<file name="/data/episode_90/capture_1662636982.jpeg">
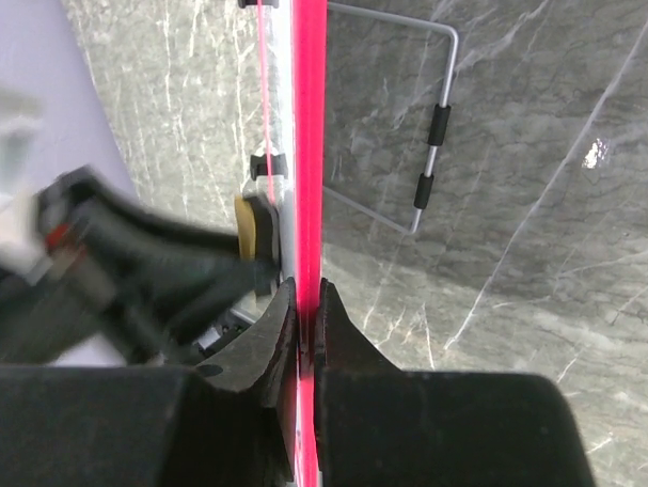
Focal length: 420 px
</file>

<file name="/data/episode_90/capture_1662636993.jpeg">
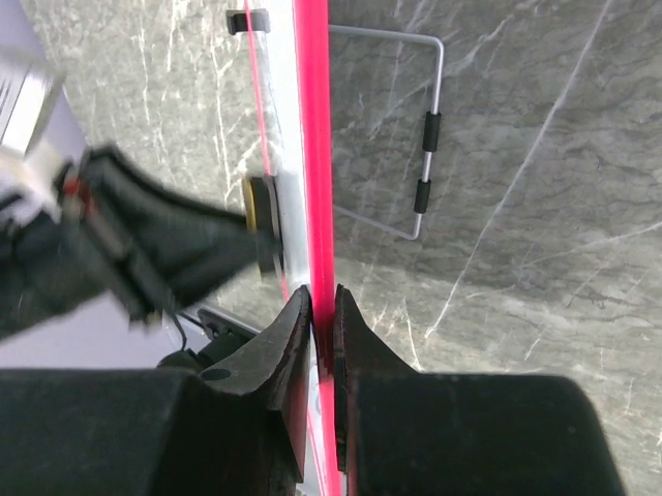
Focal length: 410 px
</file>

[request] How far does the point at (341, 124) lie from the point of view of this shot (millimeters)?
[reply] The point at (341, 124) sits about 333 millimeters away.
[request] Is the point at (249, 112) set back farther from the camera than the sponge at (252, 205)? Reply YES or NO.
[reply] YES
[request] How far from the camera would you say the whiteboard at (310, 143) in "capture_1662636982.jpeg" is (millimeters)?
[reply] The depth is 89 millimeters.
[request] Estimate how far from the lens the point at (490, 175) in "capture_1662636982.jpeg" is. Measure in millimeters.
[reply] 273 millimeters or so.
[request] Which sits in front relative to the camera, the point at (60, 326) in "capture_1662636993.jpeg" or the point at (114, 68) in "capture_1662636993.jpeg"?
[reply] The point at (114, 68) in "capture_1662636993.jpeg" is nearer the lens.
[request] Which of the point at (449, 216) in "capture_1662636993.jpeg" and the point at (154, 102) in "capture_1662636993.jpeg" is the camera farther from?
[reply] Probably the point at (154, 102) in "capture_1662636993.jpeg".
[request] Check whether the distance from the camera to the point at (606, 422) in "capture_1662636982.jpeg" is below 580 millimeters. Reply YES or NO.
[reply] YES
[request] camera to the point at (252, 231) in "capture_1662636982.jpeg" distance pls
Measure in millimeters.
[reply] 251 millimeters.
